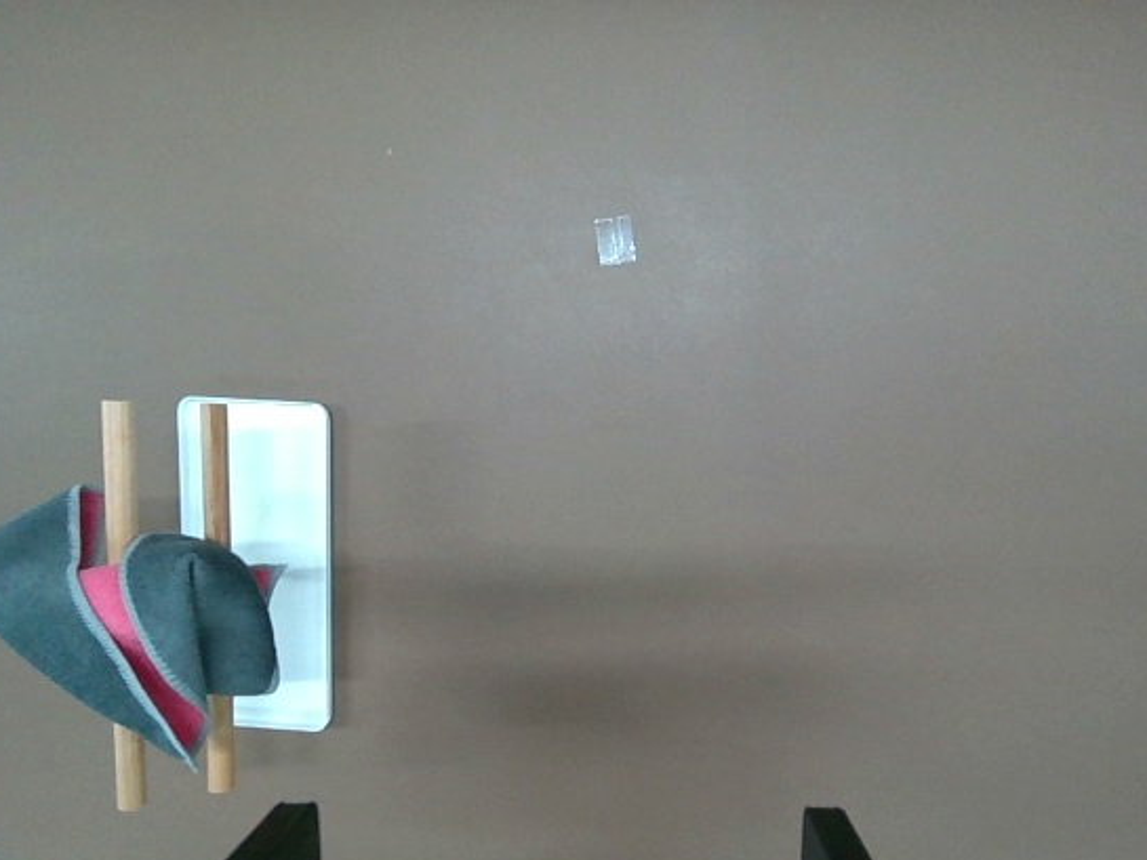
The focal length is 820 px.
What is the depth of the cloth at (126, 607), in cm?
43.9
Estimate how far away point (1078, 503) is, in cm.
54.9
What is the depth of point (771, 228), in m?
0.534
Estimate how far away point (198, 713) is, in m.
0.462
